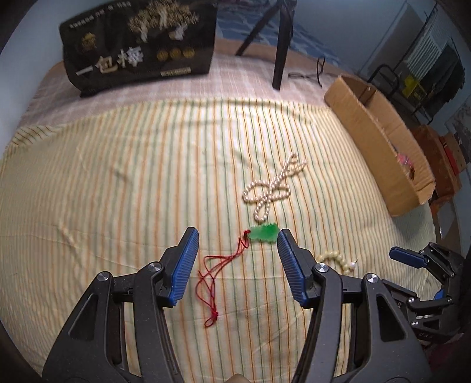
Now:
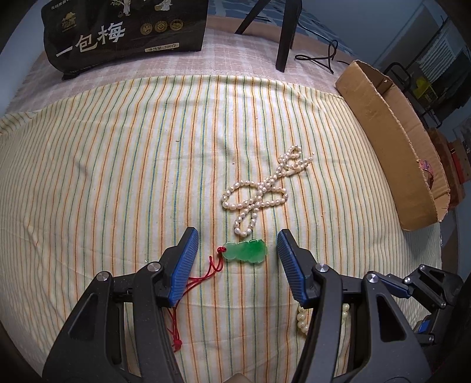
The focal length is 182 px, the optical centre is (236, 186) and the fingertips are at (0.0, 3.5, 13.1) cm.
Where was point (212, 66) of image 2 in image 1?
[221, 89]
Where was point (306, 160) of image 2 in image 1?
[303, 164]
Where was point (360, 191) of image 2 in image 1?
[348, 185]
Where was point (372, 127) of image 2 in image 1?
[357, 132]
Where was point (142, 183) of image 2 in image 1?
[179, 186]
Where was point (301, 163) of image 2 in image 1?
[299, 166]
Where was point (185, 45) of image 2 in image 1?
[195, 69]
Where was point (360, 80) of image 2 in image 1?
[345, 93]
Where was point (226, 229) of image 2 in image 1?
[248, 216]
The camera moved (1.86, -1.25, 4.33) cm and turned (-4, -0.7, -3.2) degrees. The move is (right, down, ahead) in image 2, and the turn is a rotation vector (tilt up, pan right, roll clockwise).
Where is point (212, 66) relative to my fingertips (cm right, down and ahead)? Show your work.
In image 1: (221, 89)
Lens distortion: too large to triangulate
Depth by eye ≈ 18.6 cm
Right of the camera ≈ -2.9 cm
Down from the camera ≈ -14.6 cm
Offset = (right, down, depth) - fingertips = (-2.9, -14.6, 18.6) - (0.0, 3.5, 13.1) = (-2.9, -18.1, 5.5) cm
Is that point where the fingertips would close? no
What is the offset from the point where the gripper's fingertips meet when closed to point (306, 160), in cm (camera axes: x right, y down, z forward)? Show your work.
In image 1: (303, 164)
Lens distortion: small
Without the rotation = (303, 164) rotated by (4, 0.7, 3.2) degrees = (308, 155)
Parallax in y = 155 - 160 = -5 px, too small to triangulate
Depth by eye ≈ 15.2 cm
Right of the camera ≈ 6.3 cm
Down from the camera ≈ -2.3 cm
Offset = (right, down, depth) - fingertips = (6.3, -2.3, 15.2) - (0.0, 3.5, 13.1) = (6.3, -5.8, 2.1) cm
Is that point where the fingertips would close? no
